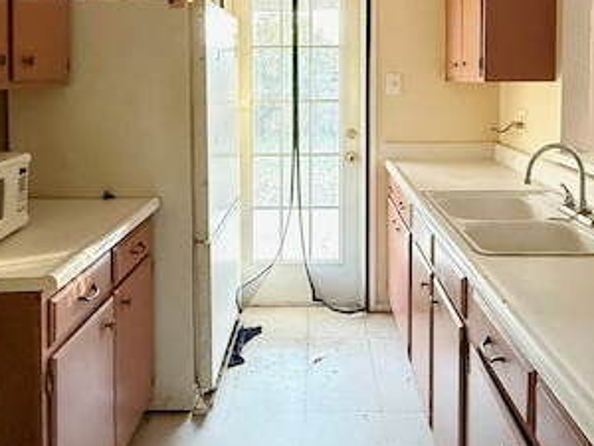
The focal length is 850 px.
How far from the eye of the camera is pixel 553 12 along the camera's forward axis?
11.9 ft

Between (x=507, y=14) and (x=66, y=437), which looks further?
(x=507, y=14)

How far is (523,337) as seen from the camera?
4.78 ft

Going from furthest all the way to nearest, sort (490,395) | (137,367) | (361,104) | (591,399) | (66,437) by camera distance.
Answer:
(361,104)
(137,367)
(66,437)
(490,395)
(591,399)

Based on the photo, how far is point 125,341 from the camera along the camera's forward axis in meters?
2.86

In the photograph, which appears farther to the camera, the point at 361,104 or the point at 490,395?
the point at 361,104

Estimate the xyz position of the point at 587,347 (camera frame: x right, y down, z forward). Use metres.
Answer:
(0.46, 0.20, 1.35)

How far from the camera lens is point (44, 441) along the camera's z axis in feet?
6.70

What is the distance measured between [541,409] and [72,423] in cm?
131

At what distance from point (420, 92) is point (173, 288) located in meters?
1.97

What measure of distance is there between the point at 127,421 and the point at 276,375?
104cm

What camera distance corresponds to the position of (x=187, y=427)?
3.29m

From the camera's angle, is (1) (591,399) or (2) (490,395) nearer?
(1) (591,399)

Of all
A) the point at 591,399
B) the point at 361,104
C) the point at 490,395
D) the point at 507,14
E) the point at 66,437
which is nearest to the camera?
the point at 591,399

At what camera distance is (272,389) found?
366 cm

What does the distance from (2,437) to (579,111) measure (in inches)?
101

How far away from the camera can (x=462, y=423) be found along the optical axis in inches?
87.7

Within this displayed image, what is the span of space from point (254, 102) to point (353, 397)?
1883mm

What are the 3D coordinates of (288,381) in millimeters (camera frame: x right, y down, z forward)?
(-37, 694, 3750)

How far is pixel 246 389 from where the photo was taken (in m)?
3.66

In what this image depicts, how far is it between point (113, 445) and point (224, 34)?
1.84 meters

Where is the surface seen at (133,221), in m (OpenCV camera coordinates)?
(-0.55, -0.01, 2.91)

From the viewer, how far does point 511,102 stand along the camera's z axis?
4.34m
